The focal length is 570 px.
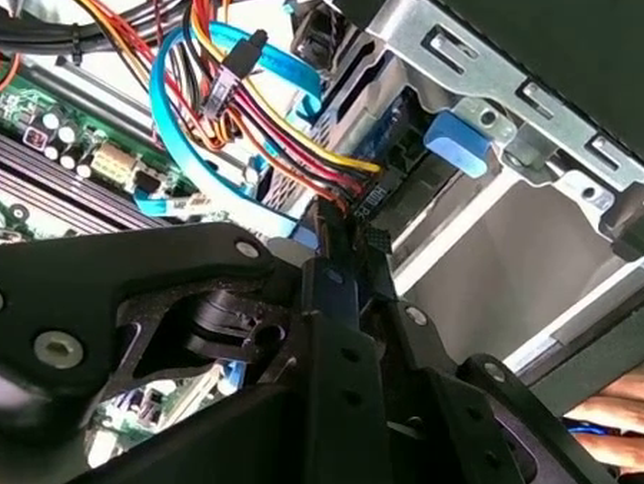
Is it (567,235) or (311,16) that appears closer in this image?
(567,235)

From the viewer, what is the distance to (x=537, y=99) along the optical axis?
0.13m

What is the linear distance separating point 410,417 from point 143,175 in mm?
245

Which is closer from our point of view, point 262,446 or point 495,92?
point 262,446

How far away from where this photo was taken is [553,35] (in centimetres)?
11.8

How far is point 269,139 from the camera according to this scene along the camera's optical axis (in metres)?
0.15

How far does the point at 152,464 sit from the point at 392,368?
0.195ft

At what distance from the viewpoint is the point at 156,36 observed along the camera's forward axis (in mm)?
224

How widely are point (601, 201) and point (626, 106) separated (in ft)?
0.12

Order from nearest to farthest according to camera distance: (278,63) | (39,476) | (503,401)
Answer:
1. (39,476)
2. (503,401)
3. (278,63)

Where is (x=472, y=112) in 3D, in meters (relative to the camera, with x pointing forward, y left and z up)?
(0.142, -0.037, 0.031)

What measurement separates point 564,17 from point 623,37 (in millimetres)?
13

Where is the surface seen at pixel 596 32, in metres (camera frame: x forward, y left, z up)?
(0.118, -0.055, 0.042)

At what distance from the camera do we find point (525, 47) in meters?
0.12

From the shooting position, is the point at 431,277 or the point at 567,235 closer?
the point at 567,235

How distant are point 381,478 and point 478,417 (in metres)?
0.03

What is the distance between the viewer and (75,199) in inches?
12.56

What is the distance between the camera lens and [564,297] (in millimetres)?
176

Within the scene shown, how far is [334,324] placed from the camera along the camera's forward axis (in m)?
0.10

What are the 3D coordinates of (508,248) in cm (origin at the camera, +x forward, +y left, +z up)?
(23.8, -7.7, -0.3)

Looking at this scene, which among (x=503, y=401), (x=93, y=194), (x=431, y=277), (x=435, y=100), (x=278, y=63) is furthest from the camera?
(x=93, y=194)

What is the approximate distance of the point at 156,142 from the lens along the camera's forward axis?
0.31m
